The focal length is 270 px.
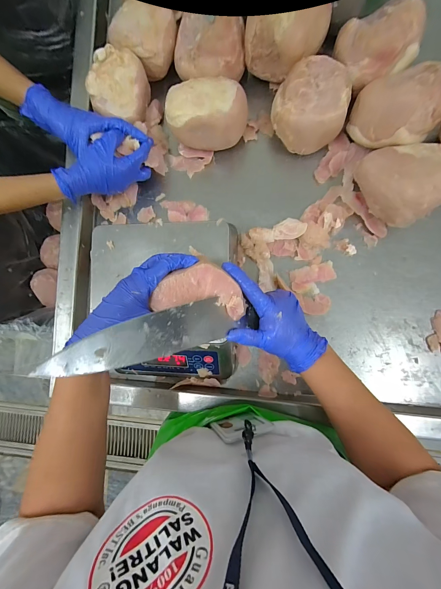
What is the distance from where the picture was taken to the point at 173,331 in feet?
0.87

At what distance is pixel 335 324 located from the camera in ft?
1.64

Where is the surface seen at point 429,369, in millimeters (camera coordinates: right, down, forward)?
(361, 131, 467)

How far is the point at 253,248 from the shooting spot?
51.6 cm

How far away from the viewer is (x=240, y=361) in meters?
0.50

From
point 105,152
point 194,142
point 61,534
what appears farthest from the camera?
point 194,142

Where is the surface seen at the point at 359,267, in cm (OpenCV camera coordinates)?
(25.4, -4.7, 50.4)

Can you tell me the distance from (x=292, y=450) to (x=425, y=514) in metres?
0.13

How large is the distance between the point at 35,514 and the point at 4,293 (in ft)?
2.17

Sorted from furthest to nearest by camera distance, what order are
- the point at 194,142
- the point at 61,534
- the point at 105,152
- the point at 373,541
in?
the point at 194,142 → the point at 105,152 → the point at 61,534 → the point at 373,541

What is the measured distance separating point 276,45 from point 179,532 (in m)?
0.66

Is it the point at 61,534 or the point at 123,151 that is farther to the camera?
the point at 123,151

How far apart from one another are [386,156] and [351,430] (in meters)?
0.41

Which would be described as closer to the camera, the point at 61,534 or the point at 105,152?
the point at 61,534

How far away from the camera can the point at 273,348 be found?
0.35m

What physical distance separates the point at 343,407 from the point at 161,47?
669 mm

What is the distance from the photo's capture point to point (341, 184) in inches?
20.54

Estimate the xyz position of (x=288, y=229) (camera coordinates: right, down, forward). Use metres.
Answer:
(0.126, -0.119, 0.510)

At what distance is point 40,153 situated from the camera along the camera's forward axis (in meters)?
0.74

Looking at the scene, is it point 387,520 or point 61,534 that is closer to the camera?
point 387,520

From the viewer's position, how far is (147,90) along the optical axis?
1.732 feet

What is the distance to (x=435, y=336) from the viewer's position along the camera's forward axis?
471mm

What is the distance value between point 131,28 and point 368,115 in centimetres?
44.0
